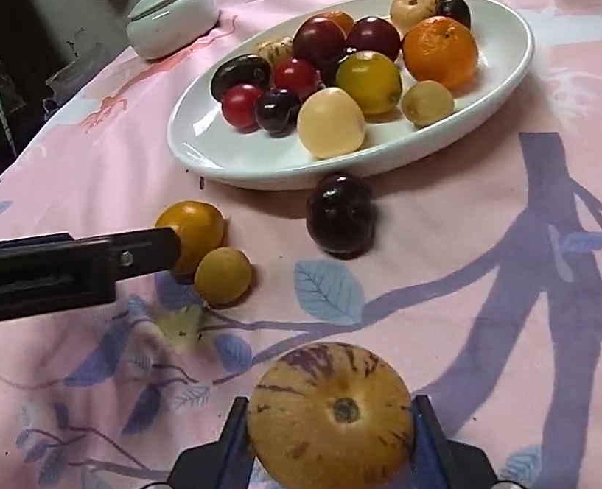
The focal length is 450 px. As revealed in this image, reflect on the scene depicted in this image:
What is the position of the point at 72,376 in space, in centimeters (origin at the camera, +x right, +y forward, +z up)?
(-12.9, 22.3, -7.0)

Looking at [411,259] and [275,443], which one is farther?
[411,259]

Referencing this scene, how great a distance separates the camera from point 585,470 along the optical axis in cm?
10.8

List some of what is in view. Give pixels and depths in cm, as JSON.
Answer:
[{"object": "striped yellow-brown fruit", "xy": [331, 433], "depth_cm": 9.4}]

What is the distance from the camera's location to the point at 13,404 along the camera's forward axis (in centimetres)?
23.0

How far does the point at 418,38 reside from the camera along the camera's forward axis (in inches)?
9.69

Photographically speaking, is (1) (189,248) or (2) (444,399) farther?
(1) (189,248)

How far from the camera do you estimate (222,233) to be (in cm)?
24.0

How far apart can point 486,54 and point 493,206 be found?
14.1 cm

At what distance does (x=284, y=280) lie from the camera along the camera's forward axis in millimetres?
212

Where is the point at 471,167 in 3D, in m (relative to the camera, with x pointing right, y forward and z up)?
(0.086, 0.219, 0.041)

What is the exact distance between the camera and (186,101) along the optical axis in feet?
1.095

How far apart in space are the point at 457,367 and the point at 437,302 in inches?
1.20

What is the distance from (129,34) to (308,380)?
0.642 m

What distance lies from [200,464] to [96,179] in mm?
354

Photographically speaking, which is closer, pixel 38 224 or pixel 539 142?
pixel 539 142

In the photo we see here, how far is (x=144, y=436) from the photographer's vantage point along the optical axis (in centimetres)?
17.6

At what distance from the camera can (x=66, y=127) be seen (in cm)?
54.6
